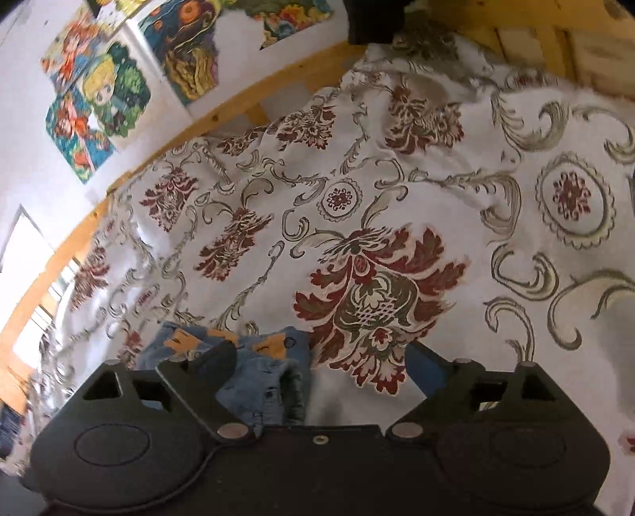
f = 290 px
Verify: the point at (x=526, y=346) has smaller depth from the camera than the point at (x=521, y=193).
yes
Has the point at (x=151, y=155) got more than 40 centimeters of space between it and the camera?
yes
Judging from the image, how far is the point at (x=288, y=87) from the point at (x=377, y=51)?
~28.9 centimeters
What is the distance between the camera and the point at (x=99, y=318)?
~43.4 centimeters
